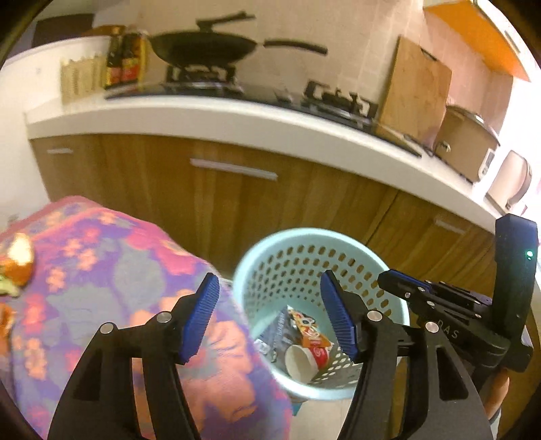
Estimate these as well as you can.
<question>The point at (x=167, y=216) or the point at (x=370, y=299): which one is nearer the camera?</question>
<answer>the point at (x=370, y=299)</answer>
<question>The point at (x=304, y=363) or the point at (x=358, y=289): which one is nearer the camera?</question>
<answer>the point at (x=304, y=363)</answer>
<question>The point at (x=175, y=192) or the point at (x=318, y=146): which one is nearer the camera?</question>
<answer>the point at (x=318, y=146)</answer>
